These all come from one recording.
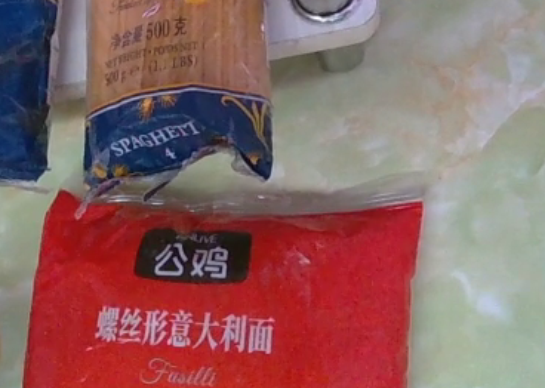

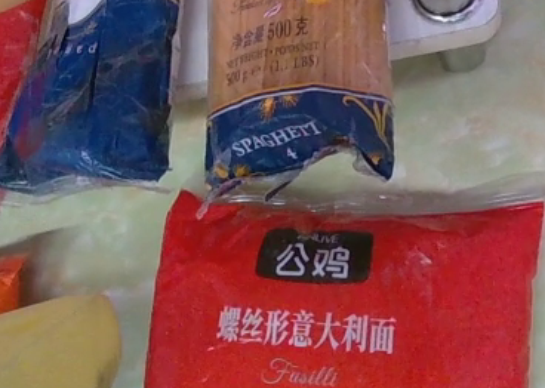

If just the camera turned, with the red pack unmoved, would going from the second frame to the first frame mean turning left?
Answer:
No.
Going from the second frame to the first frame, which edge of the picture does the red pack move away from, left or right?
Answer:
Right.
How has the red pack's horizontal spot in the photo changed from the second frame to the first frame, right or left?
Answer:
Left.
